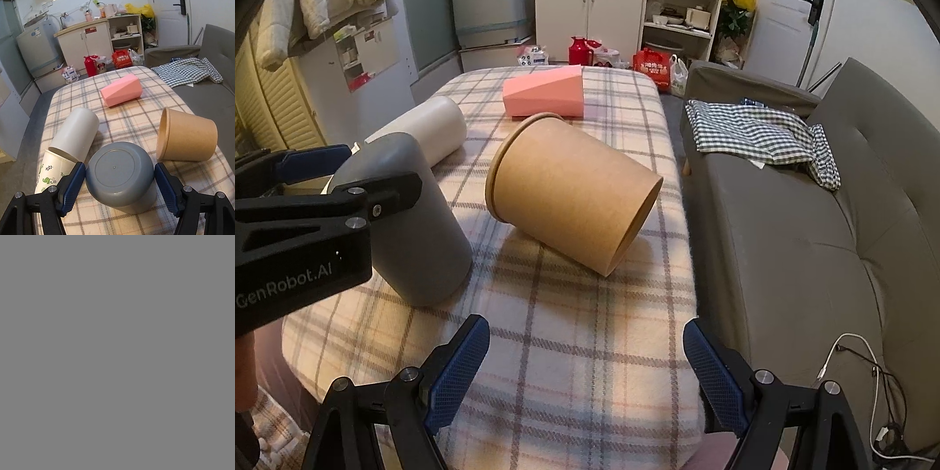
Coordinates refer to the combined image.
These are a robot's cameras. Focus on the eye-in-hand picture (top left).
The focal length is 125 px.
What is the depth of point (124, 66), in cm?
157.4
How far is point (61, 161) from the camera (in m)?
0.167
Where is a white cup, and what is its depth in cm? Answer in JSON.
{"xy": [75, 133], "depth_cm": 20.4}
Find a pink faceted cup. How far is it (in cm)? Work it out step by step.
Position in the image: (122, 90)
Edges: (101, 97), (140, 83)
Size in pixels = √((140 - 101)² + (97 - 83)²) = 41 px
Physical size ≈ 10.1 cm
Depth = focal length × physical size / size in pixels = 125 × 10.1 / 41 = 30.8 cm
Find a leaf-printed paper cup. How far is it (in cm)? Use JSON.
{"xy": [51, 176], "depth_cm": 15.8}
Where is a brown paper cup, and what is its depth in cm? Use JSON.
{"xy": [185, 135], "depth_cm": 15.3}
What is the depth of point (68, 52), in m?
1.401
